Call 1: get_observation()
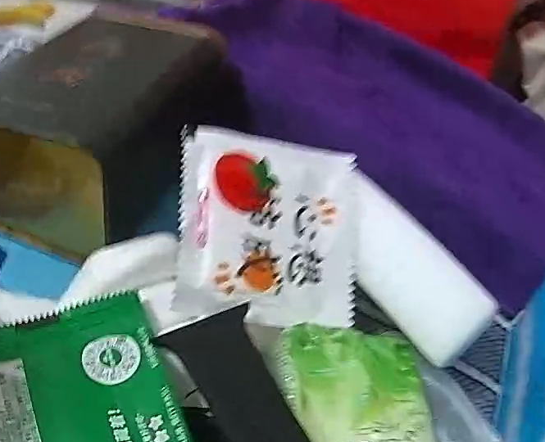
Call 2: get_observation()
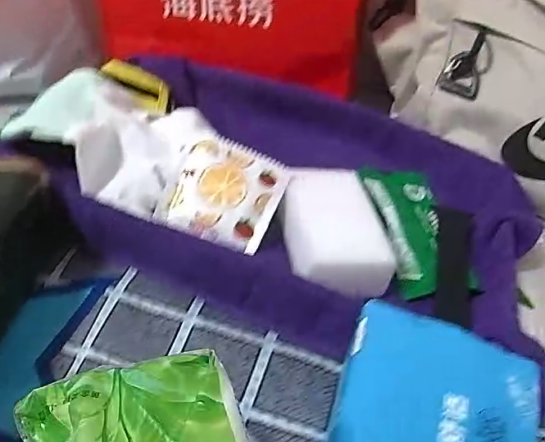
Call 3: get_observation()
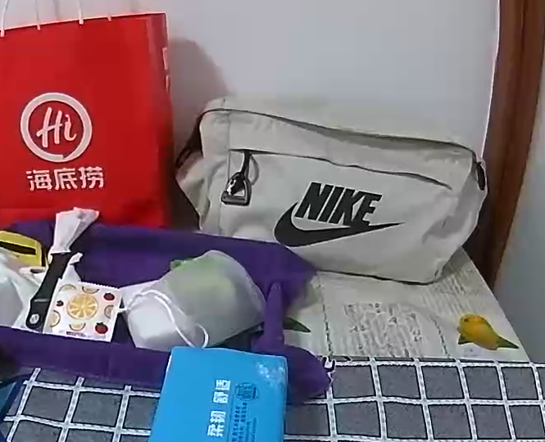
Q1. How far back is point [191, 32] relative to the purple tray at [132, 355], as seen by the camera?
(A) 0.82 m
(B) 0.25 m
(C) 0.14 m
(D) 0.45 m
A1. (B)

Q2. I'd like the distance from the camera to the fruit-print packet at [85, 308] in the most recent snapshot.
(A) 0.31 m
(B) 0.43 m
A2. (B)

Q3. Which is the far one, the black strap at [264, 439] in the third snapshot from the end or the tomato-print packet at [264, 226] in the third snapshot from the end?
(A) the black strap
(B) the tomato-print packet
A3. (B)

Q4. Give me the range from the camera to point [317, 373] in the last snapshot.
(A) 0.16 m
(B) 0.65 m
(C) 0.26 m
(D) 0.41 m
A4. (D)

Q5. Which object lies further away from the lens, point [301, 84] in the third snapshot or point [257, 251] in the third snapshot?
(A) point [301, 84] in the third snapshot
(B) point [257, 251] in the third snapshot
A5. (A)

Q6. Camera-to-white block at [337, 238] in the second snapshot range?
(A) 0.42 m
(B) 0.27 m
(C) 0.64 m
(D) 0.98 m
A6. (B)

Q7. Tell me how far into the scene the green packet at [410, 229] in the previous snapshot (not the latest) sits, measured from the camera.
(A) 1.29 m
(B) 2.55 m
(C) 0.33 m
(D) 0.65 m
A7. (C)

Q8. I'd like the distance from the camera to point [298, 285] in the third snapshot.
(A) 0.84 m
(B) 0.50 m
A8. (B)

